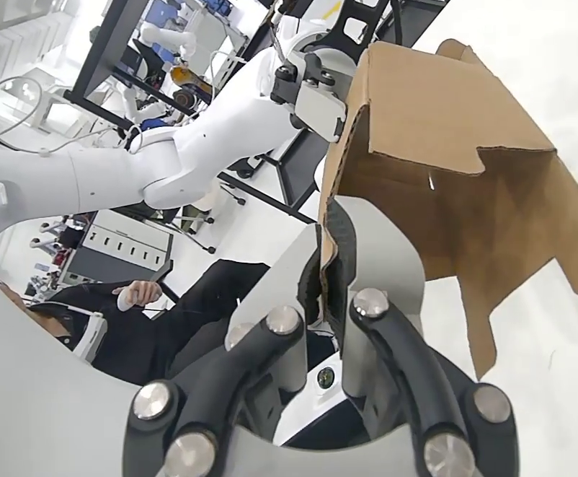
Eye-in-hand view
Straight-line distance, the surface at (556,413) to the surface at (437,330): 12.6 cm.
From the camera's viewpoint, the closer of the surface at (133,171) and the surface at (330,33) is the surface at (330,33).
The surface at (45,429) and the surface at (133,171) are 30.2 cm apart.
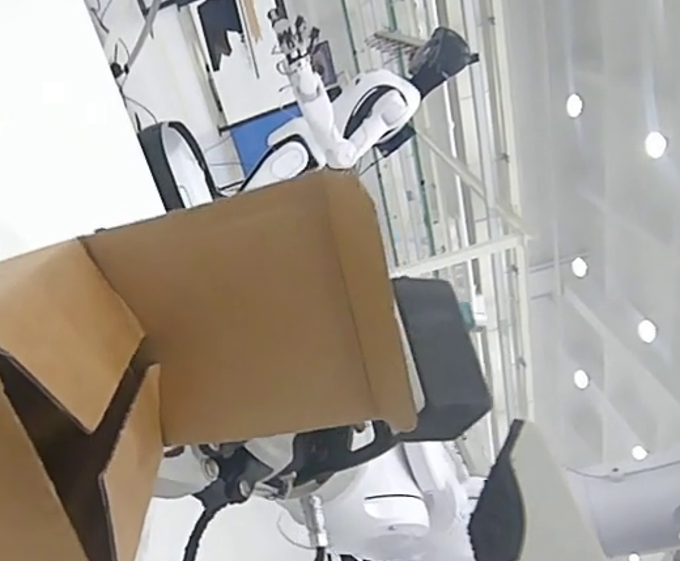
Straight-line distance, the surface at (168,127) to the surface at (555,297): 493.6 cm.
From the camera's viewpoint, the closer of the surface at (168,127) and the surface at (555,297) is the surface at (168,127).
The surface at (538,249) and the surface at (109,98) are 626.5 cm apart.
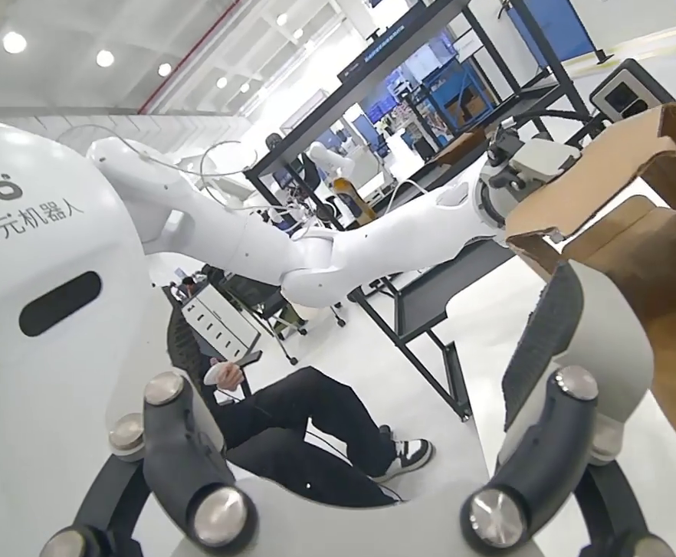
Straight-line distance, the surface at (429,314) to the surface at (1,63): 451.8 cm.
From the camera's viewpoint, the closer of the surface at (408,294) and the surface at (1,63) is the surface at (408,294).
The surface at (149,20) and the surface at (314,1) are 233.9 cm apart.
